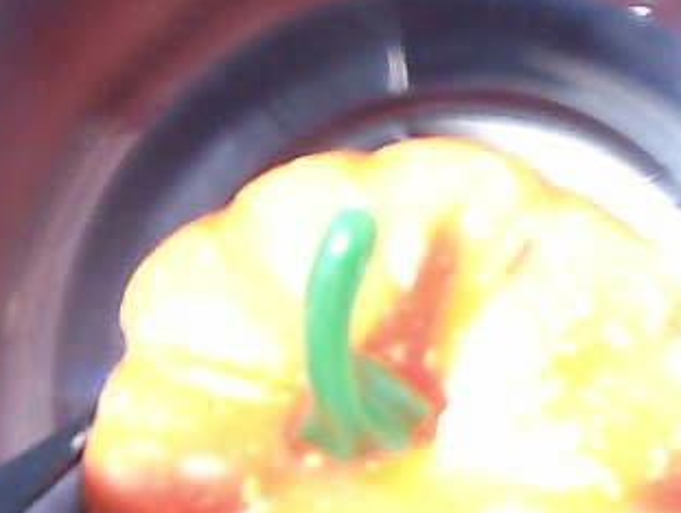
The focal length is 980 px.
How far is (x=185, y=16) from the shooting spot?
19.0 cm

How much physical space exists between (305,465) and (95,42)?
0.110 m

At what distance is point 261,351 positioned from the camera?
103 mm

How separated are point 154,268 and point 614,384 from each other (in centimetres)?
5.1

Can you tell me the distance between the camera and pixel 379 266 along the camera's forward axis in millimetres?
105

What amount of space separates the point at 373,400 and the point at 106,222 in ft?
0.368

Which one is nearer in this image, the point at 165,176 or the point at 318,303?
the point at 318,303

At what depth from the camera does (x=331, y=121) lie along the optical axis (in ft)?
0.685

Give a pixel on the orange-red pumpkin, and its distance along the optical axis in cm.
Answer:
[414,448], 10.1 cm

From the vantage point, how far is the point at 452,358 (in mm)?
104

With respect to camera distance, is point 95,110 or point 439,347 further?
point 95,110

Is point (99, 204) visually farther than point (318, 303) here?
Yes

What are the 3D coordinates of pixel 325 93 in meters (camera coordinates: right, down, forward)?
(-0.003, -0.034, 0.207)

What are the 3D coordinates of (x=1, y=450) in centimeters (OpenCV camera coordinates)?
(-6.2, 3.5, 18.8)

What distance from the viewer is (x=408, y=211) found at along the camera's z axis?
0.108m

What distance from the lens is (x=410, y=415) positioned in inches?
4.00

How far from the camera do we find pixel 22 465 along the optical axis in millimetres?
111

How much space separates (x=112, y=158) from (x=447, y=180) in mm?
103
